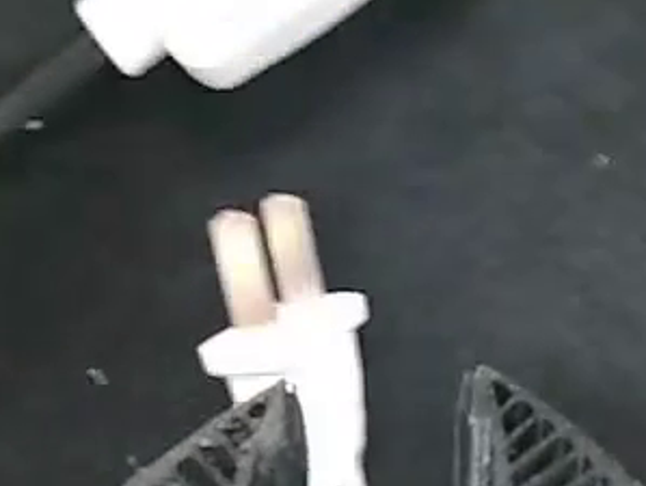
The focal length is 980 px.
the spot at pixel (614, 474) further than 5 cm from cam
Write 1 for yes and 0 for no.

1

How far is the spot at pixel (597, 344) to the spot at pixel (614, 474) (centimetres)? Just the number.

4.0

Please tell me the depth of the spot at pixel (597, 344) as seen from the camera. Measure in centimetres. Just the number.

13.9

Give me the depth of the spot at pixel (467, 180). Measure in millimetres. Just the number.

142

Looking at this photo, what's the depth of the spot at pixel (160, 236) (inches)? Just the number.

5.8

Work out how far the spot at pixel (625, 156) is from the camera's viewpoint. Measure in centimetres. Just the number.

14.0

